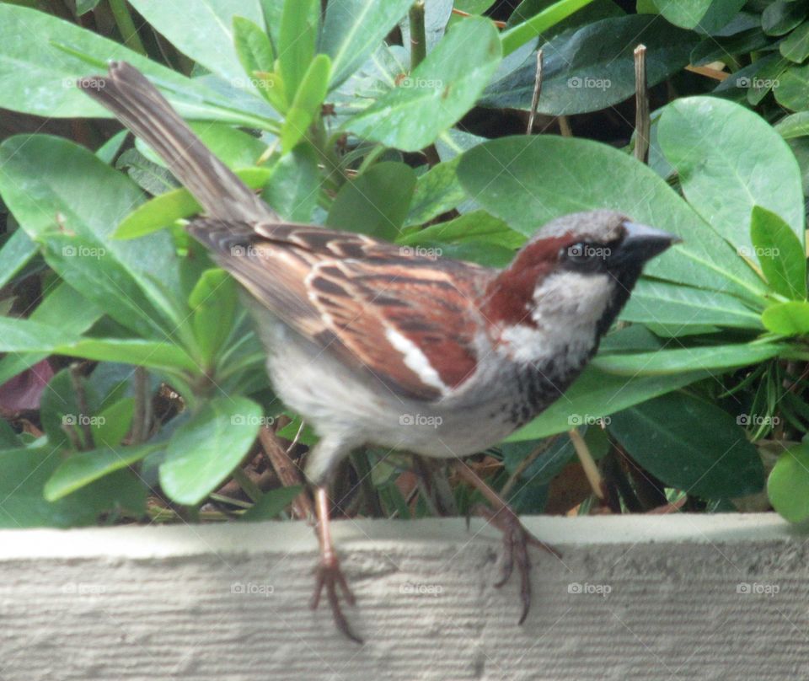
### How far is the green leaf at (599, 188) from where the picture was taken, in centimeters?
Around 35.2 centimeters

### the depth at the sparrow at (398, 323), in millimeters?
Around 346 millimeters

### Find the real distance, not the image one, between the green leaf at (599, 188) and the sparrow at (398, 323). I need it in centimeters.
Around 5.7 centimeters

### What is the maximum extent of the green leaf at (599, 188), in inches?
Around 2.9 inches

